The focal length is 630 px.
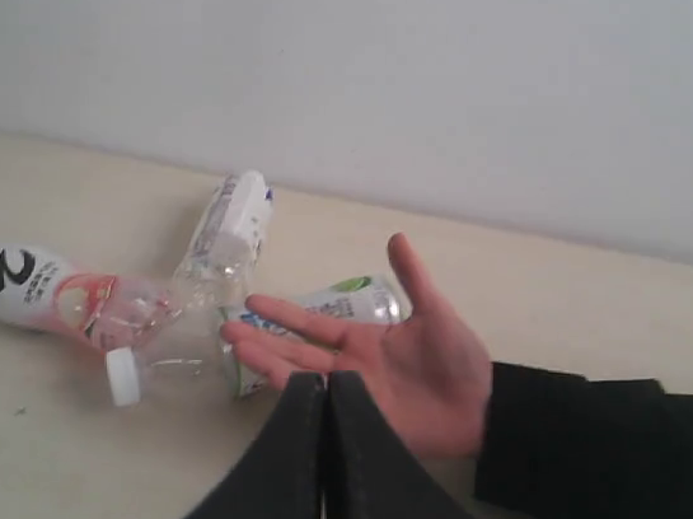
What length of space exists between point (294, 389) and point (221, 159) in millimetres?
670

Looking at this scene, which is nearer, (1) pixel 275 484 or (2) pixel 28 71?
(1) pixel 275 484

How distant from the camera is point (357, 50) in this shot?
24.88 inches

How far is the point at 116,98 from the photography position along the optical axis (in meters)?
0.725

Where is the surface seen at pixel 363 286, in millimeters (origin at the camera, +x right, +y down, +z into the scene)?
(13, 22, 497)

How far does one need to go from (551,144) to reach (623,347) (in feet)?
0.706

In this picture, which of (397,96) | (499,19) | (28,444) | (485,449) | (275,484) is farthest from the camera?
(397,96)

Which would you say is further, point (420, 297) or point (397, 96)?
point (397, 96)

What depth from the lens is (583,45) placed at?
1.923 feet

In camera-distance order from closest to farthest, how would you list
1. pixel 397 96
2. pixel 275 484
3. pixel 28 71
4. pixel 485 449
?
pixel 275 484
pixel 485 449
pixel 397 96
pixel 28 71

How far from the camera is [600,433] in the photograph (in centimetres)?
33.7

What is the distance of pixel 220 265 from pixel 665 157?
451 millimetres

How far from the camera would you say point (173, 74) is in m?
0.691

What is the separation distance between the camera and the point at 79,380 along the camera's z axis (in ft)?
1.562

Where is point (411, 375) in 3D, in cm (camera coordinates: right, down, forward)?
(3.8, 6.9, 37.6)

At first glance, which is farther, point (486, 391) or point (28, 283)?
point (28, 283)

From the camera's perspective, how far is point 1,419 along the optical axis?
1.450ft

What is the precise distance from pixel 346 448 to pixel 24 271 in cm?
46.0

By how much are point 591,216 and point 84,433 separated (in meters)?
0.545

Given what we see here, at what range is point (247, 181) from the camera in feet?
2.057

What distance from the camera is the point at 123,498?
0.406 meters

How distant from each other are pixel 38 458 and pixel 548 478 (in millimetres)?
324

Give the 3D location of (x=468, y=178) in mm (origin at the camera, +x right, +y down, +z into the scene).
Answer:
(134, -89, 695)
